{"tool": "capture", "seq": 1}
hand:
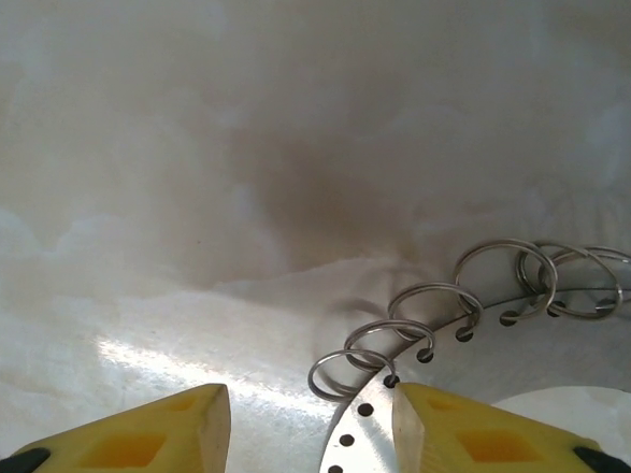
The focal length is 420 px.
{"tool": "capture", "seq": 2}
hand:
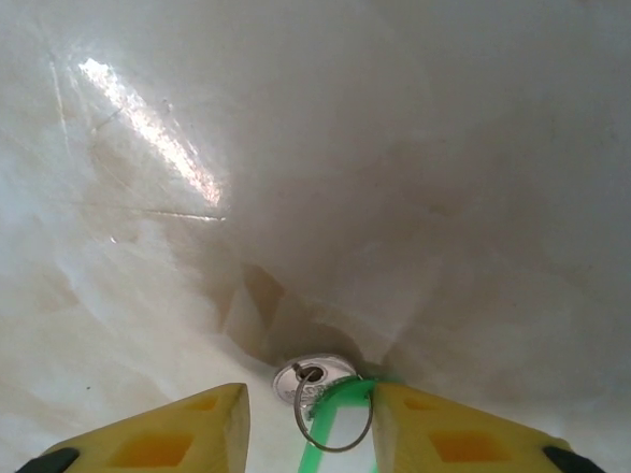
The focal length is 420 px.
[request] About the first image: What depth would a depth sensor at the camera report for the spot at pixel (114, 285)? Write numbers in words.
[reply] One hundred fourteen millimetres.
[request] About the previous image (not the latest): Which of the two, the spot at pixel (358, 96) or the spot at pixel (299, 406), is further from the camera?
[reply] The spot at pixel (299, 406).
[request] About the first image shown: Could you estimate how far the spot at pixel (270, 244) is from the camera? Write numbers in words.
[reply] One hundred nine millimetres.
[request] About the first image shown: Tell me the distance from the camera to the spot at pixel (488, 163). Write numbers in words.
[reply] One hundred millimetres.
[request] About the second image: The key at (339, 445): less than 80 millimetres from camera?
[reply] No.
